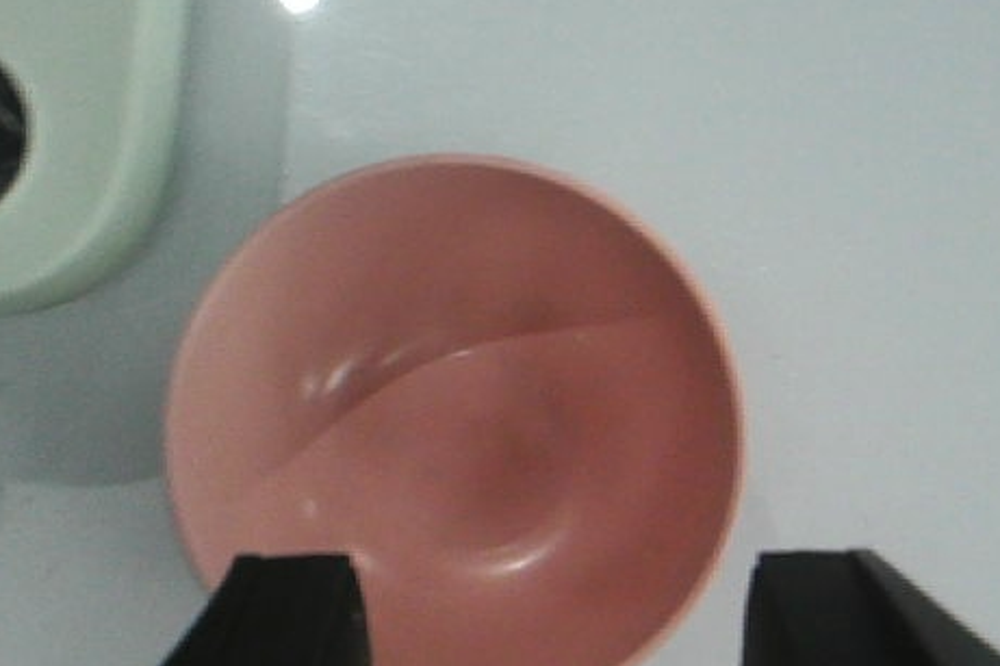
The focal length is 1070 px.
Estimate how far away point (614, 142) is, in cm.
31.3
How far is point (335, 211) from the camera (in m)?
0.249
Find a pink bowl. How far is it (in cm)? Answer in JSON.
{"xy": [454, 380], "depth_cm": 29.2}
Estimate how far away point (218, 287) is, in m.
0.239
